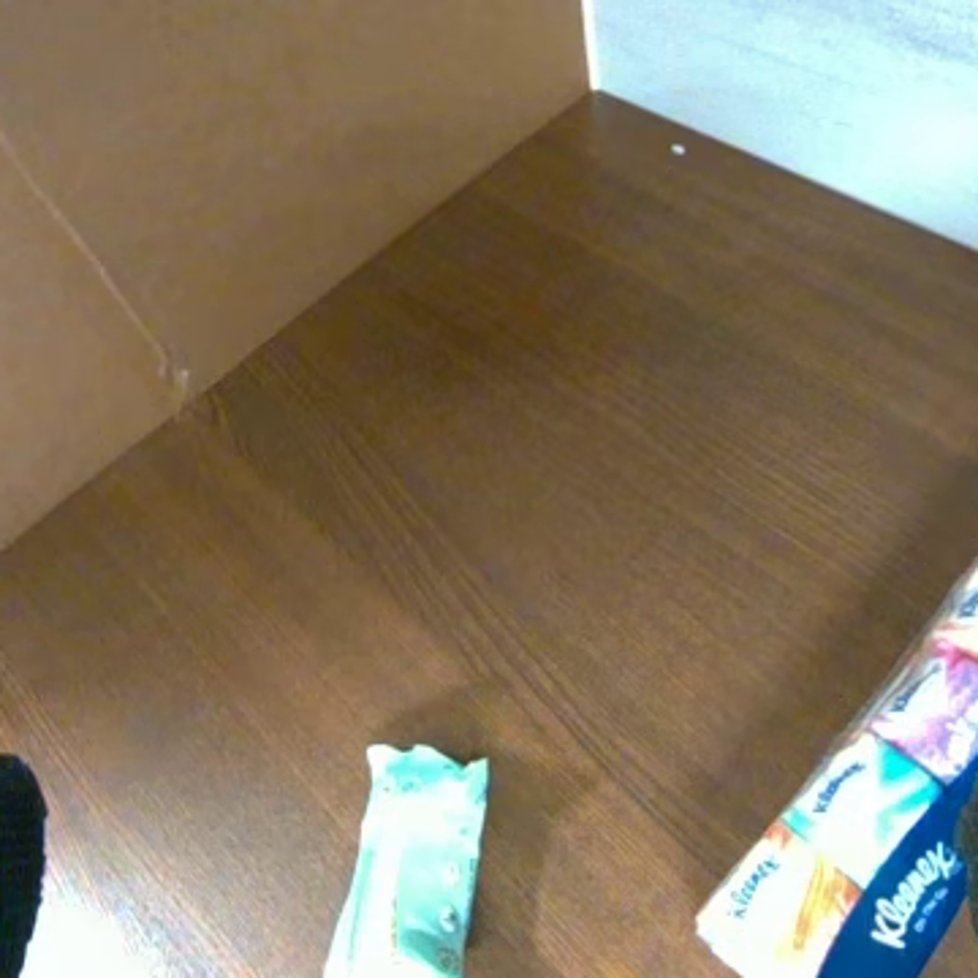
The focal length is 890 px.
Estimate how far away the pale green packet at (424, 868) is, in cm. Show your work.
True span ≈ 5.4 cm
Endpoints: (358, 858), (476, 876)
Apparent span = √((476 − 358)² + (876 − 858)²) = 119 px
Distance = focal length × true span ÷ apparent span = 890 × 5.4 ÷ 119 = 40.4 cm
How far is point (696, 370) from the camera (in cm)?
56.2
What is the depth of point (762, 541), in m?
0.489
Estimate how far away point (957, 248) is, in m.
0.583
